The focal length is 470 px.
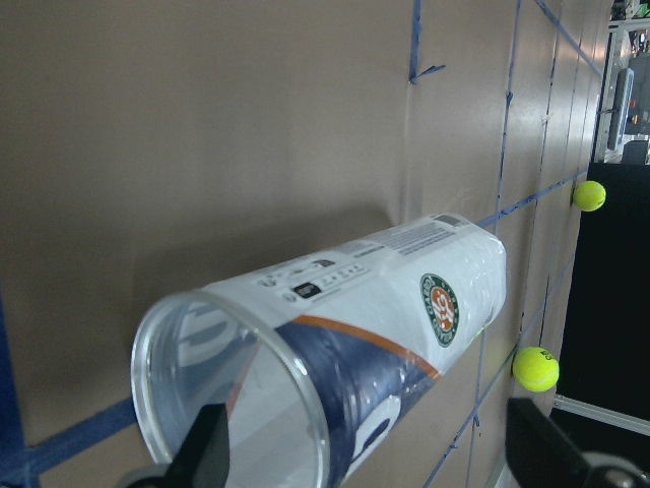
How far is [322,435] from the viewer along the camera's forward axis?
0.118 metres

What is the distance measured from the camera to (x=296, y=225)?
8.46 inches

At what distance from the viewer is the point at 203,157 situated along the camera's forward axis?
0.165m

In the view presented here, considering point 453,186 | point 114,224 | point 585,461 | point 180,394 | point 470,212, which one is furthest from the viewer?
point 470,212

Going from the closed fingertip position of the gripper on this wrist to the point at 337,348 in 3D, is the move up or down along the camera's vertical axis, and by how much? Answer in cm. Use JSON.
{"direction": "up", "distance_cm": 2.9}

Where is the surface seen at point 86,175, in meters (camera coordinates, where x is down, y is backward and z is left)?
(-0.019, -0.131, 0.068)

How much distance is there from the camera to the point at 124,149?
13.9 centimetres

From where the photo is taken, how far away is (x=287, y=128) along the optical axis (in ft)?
0.656

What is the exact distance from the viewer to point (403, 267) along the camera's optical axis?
0.600 ft

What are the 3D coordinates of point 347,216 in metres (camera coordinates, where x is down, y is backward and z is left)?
(-0.015, -0.252, -0.010)

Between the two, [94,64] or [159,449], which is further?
[159,449]

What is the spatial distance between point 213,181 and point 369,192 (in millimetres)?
117

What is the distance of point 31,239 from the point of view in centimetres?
12.2

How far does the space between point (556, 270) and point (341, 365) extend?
1.026 meters

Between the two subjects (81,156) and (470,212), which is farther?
(470,212)

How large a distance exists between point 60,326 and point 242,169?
0.083m

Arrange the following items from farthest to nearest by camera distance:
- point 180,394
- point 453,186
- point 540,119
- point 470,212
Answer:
point 540,119, point 470,212, point 453,186, point 180,394

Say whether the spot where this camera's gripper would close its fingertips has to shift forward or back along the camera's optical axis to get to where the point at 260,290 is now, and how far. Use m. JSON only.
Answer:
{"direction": "back", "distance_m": 0.024}

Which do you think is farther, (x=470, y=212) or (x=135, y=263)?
(x=470, y=212)

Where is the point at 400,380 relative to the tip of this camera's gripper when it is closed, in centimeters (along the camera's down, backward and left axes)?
(-1.4, 0.9, -1.1)

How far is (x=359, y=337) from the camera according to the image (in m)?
0.141

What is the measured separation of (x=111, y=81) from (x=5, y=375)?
3.30 inches

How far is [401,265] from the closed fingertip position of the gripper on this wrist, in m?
0.057

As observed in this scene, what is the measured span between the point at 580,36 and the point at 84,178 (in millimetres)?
924

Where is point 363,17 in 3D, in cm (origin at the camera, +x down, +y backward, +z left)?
(-11.3, -23.6, -1.7)

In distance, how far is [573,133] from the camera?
92.1 cm

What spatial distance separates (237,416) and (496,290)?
0.150 meters
